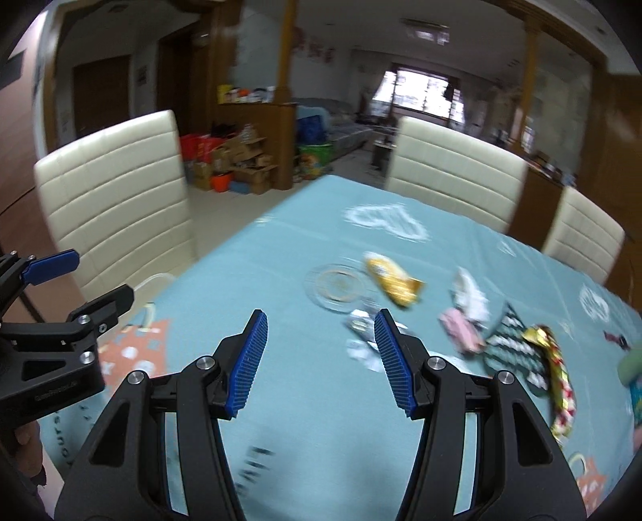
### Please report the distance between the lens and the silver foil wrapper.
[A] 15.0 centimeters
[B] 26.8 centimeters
B

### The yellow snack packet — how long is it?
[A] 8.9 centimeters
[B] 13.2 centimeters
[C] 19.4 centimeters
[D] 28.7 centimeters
A

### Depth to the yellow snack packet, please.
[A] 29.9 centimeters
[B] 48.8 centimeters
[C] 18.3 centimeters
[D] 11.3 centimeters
A

